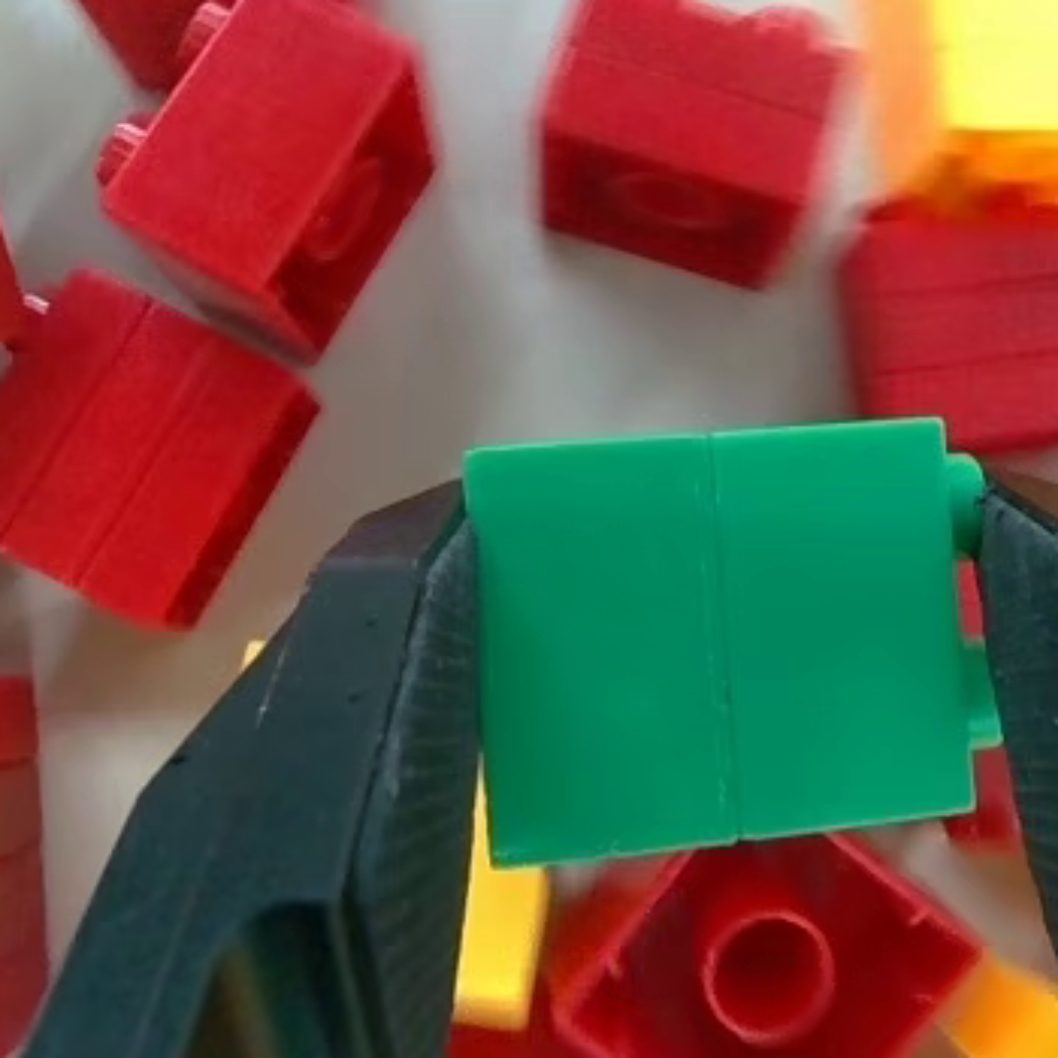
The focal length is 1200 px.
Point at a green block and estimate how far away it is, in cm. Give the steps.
Pixel: (720, 636)
Edge pixels: (719, 432), (749, 839)
Span in the image = √((749 - 719)² + (839 - 432)²) = 408 px
Actual span ≈ 3.2 cm
Distance = focal length · actual span / span in the image = 1200 · 3.2 / 408 = 9.4 cm
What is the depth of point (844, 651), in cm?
9.4
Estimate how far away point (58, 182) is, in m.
0.147
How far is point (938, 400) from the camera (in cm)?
13.7
